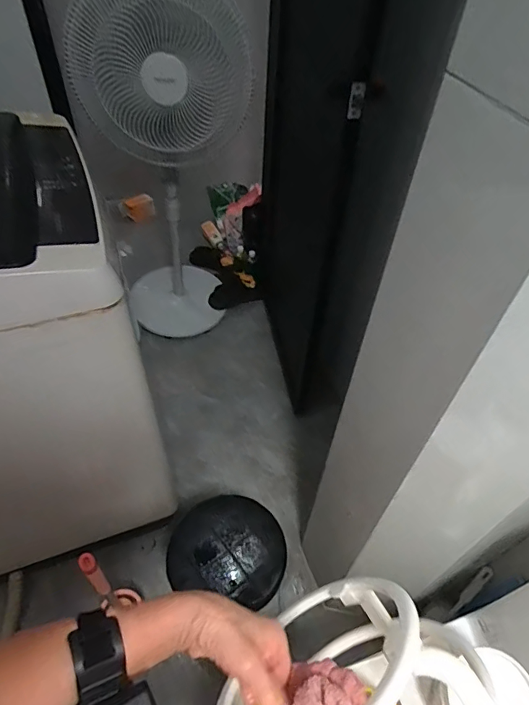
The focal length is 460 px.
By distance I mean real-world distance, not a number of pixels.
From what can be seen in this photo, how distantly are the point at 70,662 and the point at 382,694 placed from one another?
0.240 meters

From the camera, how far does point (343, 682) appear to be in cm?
34.7

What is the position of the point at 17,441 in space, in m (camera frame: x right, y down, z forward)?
(-0.449, 0.164, 0.835)

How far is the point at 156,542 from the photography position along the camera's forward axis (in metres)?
1.232

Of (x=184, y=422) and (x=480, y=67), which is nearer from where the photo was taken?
(x=480, y=67)

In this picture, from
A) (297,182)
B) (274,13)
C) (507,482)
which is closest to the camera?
(507,482)

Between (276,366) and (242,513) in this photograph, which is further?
(276,366)

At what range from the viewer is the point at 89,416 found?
2.878 ft

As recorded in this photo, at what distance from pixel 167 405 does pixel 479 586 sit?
3.487ft

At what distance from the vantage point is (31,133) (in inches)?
33.71

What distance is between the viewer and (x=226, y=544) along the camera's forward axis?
969 millimetres

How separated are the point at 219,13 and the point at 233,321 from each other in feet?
3.532

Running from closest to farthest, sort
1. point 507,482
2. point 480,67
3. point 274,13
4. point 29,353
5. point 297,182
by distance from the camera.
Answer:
1. point 480,67
2. point 29,353
3. point 507,482
4. point 274,13
5. point 297,182

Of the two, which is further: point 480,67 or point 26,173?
point 26,173

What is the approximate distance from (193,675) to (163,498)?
45.6 centimetres

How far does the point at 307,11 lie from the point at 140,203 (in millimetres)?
1486

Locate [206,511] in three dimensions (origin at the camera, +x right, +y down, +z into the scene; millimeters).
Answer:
(-127, 356, 1000)

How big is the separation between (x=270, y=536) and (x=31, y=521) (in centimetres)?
53.5

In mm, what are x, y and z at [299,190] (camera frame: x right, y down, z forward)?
(124, -556, 1604)

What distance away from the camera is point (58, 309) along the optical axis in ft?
2.102

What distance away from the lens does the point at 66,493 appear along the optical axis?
101.5 cm

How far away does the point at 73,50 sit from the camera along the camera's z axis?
107.7cm

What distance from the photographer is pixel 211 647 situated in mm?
349
